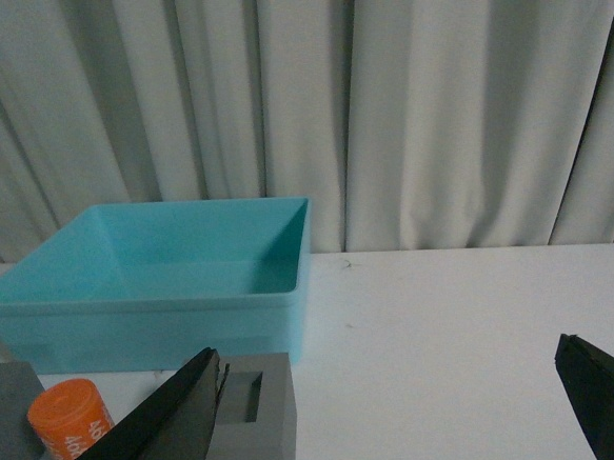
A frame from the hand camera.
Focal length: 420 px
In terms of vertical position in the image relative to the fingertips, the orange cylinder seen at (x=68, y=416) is further down.
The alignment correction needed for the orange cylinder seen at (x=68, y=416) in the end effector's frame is 20.6 centimeters left and 18.4 centimeters down.
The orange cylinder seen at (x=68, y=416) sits 30.5 centimeters from the gripper's fingertips.
